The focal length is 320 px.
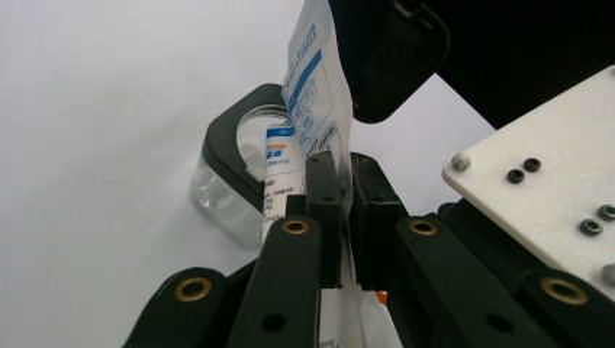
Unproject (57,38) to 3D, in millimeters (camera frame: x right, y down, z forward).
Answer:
(-192, -105, 240)

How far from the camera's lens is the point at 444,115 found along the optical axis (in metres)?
0.422

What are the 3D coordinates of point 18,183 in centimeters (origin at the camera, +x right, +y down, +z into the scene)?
(-17.5, 0.6, 18.9)

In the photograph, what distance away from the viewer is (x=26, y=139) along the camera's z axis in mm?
201

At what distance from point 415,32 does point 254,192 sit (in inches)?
4.77

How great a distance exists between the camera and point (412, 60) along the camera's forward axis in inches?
6.93

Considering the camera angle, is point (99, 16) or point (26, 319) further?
point (99, 16)

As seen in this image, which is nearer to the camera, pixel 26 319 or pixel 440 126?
pixel 26 319

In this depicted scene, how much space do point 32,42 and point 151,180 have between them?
0.137 m

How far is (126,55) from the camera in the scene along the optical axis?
259 millimetres

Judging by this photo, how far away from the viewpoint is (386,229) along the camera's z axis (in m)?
0.083

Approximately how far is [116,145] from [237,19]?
19.1cm

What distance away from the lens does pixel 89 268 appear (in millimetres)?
185

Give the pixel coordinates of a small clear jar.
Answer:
(228, 186)

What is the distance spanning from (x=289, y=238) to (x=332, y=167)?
0.039 m

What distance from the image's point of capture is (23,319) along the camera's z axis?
164 millimetres

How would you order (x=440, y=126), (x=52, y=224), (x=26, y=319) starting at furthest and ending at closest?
(x=440, y=126) > (x=52, y=224) > (x=26, y=319)

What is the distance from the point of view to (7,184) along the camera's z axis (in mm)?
187
